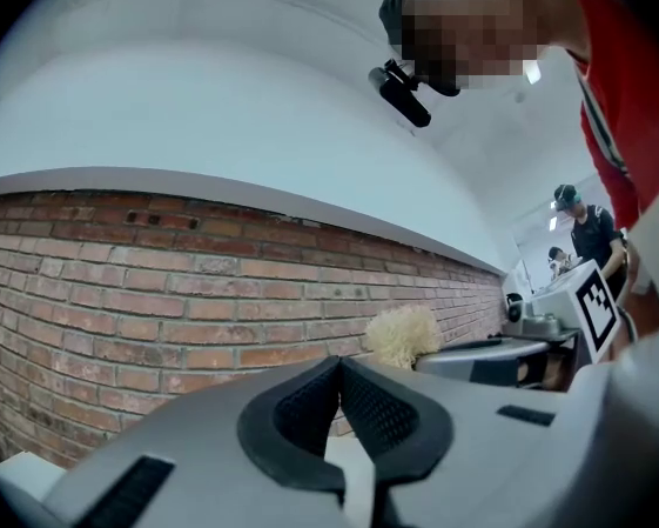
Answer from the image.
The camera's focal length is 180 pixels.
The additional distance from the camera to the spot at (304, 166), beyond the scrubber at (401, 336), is 414 millimetres.
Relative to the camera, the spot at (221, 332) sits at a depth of 382 millimetres.
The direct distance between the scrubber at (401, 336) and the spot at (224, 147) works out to 596 millimetres.
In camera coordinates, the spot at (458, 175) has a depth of 2045 millimetres.
